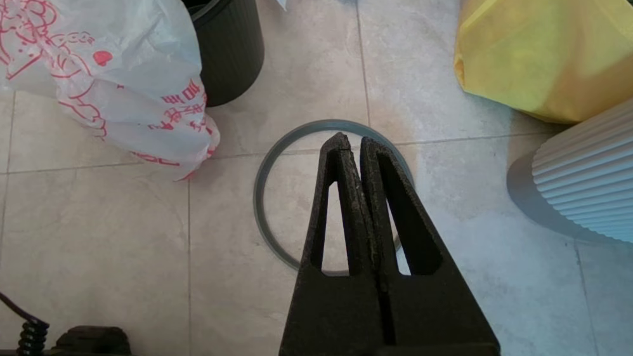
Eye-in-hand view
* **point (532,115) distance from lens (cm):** 62.9
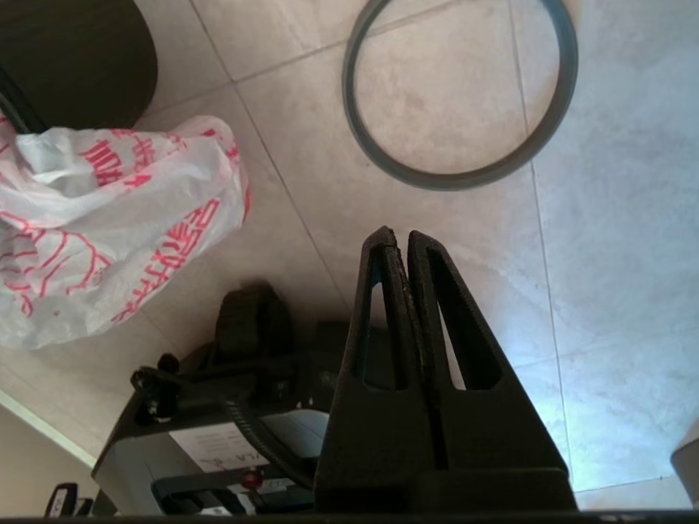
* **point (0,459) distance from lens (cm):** 84.0
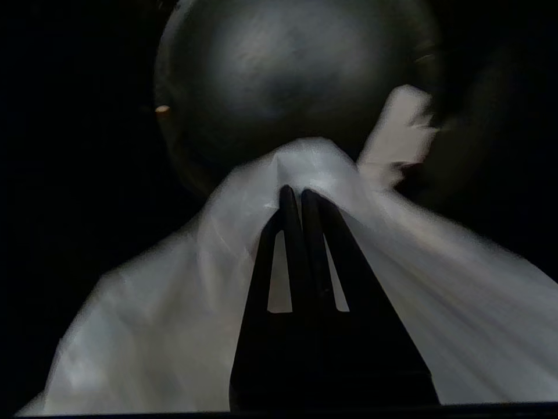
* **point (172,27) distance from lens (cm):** 24.4
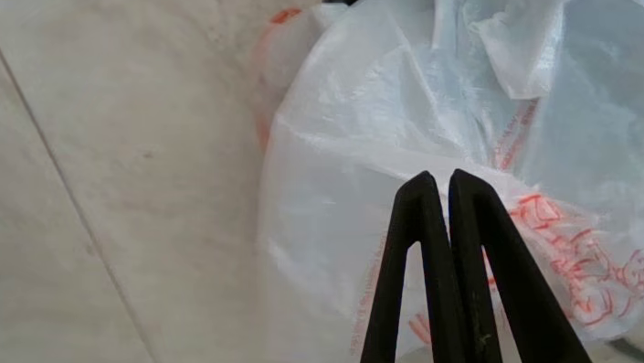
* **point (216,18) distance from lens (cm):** 60.4
